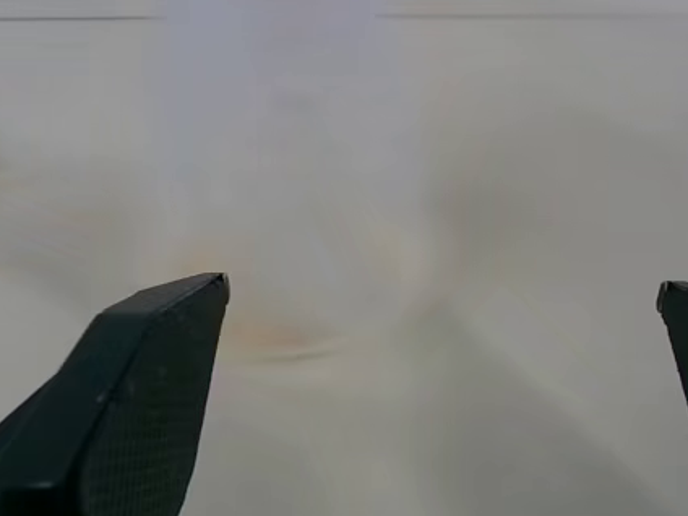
### Can you tell if point (419, 440) is closer to the camera than point (461, 292)?
Yep.

### Is point (425, 265) less than 100 mm away from where the picture was taken?
Nope.

### Depth estimate for point (101, 317), please. Report lengths in mm.
~76 mm.

### If I'm looking through this camera, how far away is point (395, 497)? Report lengths in mm.
~124 mm.

